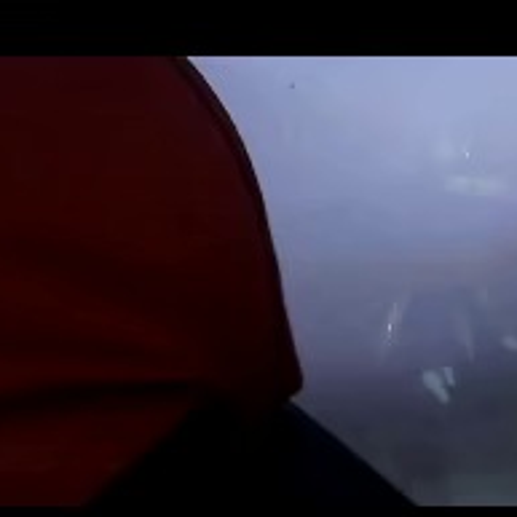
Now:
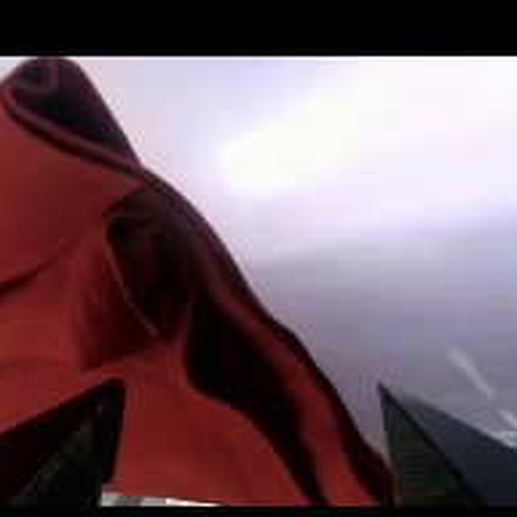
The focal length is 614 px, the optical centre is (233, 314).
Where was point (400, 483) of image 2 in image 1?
on the gripper
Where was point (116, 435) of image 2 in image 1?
on the gripper
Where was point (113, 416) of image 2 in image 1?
on the gripper
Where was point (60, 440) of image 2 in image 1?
on the gripper
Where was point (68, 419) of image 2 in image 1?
on the gripper
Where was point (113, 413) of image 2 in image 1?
on the gripper
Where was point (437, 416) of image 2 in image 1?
on the gripper
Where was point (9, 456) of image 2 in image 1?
on the gripper
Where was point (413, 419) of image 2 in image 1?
on the gripper
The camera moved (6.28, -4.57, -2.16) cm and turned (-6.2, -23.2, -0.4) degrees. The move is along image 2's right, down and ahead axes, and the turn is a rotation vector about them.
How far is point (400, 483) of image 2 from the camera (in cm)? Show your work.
In image 1: it moves with the camera, so can't triangulate
Estimated depth ≈ 15.1 cm
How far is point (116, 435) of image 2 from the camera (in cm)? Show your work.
In image 1: it moves with the camera, so can't triangulate
Estimated depth ≈ 16.1 cm
